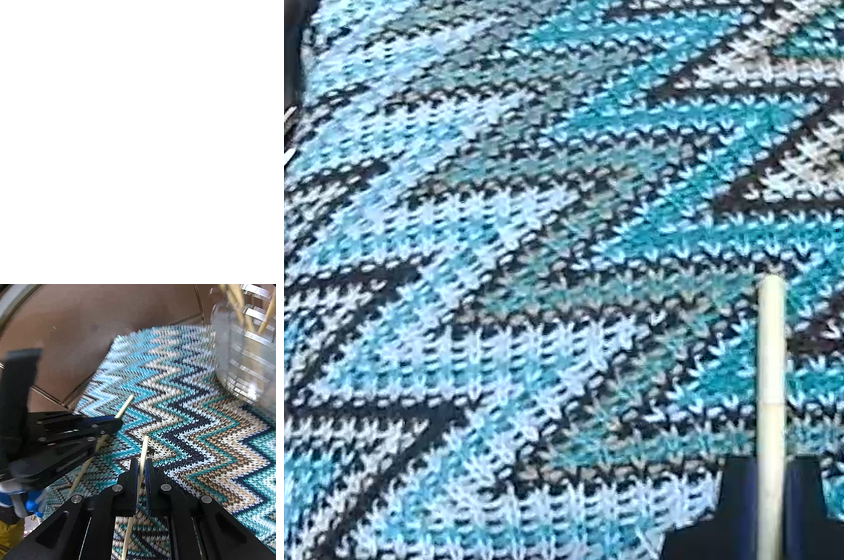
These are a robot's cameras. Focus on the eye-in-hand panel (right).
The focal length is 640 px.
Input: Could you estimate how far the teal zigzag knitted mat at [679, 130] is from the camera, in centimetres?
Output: approximately 15.8 cm
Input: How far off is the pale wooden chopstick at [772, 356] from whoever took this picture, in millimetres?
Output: approximately 124 mm
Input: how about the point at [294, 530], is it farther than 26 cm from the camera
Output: no
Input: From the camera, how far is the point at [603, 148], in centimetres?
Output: approximately 16.1 cm
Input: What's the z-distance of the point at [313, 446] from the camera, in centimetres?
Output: approximately 14.7 cm
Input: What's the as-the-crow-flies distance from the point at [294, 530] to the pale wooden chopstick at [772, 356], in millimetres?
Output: approximately 123 mm
